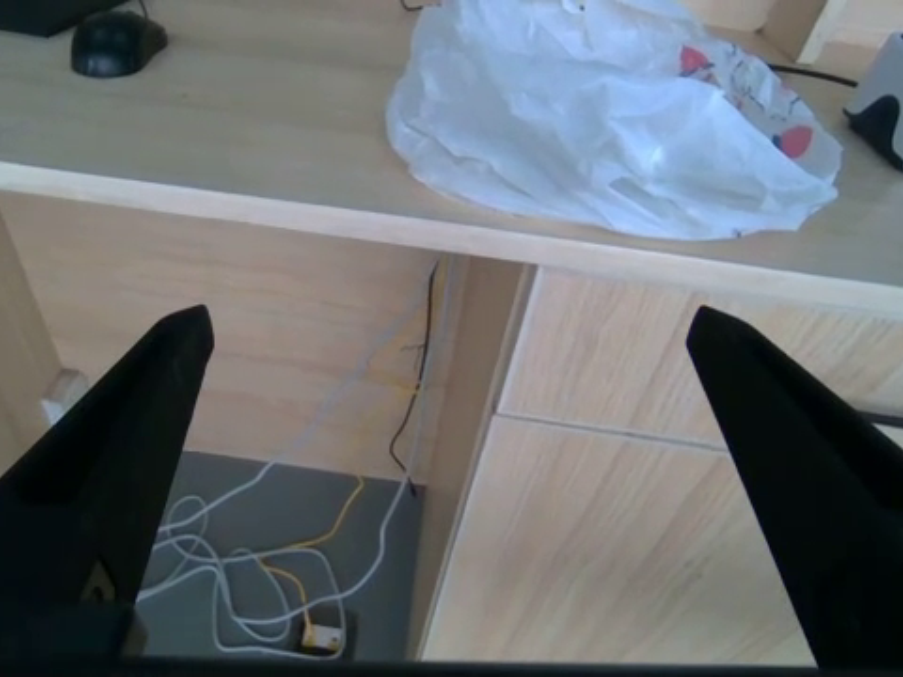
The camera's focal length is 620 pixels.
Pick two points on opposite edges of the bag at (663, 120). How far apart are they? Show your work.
Real size ≈ 28.1 cm
Edges: (386, 120), (817, 120)
Size in the image = 817 - 386 = 431 px
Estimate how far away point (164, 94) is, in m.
0.43
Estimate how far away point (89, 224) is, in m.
0.94
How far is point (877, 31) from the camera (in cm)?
69.9
